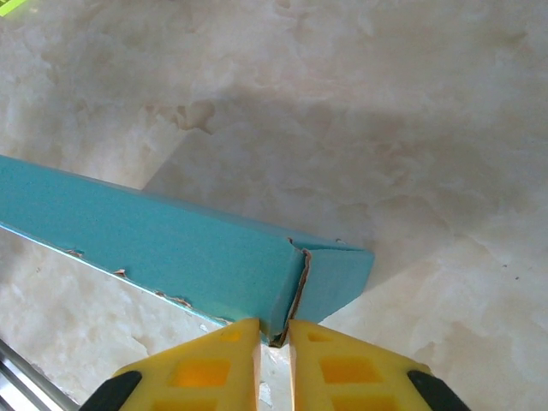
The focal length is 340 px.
- more distant: the surface at (465, 62) or the surface at (72, 89): surface at (72, 89)
- the surface at (350, 289) camera range (inches): 6.6
- the surface at (243, 61) depth value (inches): 10.3
- camera-to-surface at (64, 182) distance (inches): 5.5
- 3D distance between the surface at (350, 289) and the surface at (135, 138) (inches): 9.3
